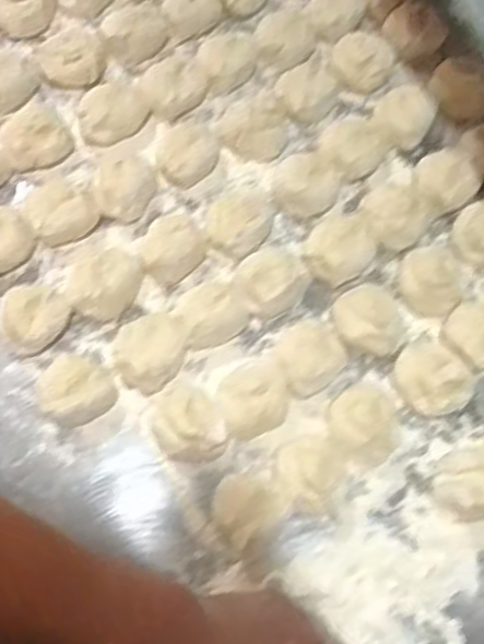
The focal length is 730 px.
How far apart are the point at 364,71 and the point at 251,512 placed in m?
0.373

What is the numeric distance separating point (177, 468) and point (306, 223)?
222 millimetres

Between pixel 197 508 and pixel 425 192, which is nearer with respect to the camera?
pixel 197 508

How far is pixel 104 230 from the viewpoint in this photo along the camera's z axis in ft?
1.873

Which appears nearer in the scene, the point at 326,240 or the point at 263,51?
the point at 326,240

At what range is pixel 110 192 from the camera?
558 mm

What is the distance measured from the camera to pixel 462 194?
22.75 inches

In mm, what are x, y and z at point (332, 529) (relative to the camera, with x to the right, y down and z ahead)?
(62, 143, 509)

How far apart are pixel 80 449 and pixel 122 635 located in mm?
184

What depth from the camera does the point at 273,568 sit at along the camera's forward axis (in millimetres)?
496

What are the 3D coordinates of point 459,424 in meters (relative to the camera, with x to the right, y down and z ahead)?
(0.159, 0.074, 0.543)

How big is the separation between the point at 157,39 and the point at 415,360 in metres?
0.351

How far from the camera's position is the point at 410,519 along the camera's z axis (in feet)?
1.704

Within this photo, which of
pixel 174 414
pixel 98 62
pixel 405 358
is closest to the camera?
pixel 174 414

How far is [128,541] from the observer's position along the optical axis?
494 millimetres

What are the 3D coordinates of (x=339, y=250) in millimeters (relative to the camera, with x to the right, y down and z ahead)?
(72, -54, 545)

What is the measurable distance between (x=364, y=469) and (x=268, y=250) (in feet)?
0.591

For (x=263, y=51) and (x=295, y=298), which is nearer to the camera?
(x=295, y=298)

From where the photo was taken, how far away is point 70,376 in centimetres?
49.8

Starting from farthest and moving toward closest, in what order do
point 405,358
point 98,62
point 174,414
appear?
point 98,62
point 405,358
point 174,414

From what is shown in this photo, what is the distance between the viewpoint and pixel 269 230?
1.897ft

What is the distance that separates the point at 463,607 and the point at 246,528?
158 millimetres

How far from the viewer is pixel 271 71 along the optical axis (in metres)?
0.632
